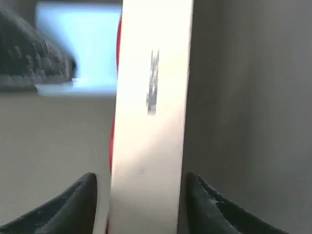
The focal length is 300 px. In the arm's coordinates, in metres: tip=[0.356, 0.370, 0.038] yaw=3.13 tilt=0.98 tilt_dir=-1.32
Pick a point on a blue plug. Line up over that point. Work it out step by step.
Blue plug: at (83, 34)
Spot straight below the gripper: (141, 181)
Offset right in the image ~ -0.022 m
Offset up in the image ~ 0.069 m
Image right, in the arm's axes = (cos(yaw), sin(yaw)) = (cos(3.13), sin(3.13)) = (-1.000, 0.012)
Image up, in the arm's axes = (-sin(yaw), cos(yaw)) = (-0.012, -1.000)
Move = offset right * image right + offset up * image up = -0.022 * (-1.000, 0.012) + 0.069 * (-0.012, -1.000) = (0.021, -0.069) m
New position = tip + move = (0.356, 0.370) + (0.021, -0.069) = (0.377, 0.301) m
Length of the move = sqrt(0.021**2 + (-0.069)**2) = 0.072 m
Lined up before the move (within 0.02 m)? 0.072 >= 0.02, so no
